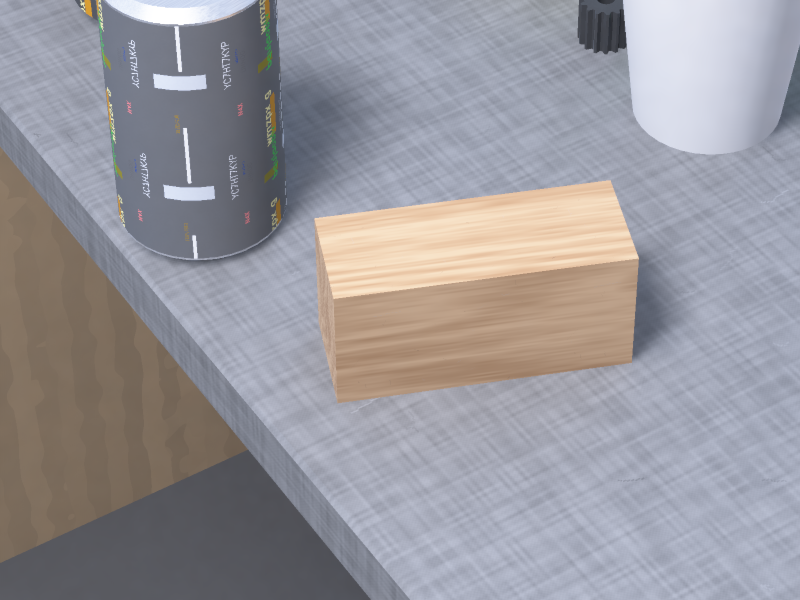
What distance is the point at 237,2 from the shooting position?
974 mm

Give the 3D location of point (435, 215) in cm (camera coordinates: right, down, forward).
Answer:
(1.3, -3.1, 99.2)

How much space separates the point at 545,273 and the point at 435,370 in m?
0.057

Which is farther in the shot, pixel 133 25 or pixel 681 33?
pixel 681 33

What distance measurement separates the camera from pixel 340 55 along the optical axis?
114.4cm

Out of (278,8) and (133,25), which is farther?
(278,8)

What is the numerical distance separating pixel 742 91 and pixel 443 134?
12.3 cm

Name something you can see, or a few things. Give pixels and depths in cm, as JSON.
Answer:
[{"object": "block", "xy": [475, 290], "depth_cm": 97.0}]

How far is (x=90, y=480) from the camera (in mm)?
2148

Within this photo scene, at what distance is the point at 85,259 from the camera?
1999 mm

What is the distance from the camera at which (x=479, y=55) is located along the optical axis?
3.751 feet

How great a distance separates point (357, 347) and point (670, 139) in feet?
0.620

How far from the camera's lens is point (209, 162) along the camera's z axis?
39.93 inches

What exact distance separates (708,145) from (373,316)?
0.192 m

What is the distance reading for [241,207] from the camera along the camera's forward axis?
1.035 m

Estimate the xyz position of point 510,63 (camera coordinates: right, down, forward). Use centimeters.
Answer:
(4.6, -9.9, 113.9)

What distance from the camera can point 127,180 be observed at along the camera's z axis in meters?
1.036

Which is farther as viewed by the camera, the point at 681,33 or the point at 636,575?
the point at 681,33
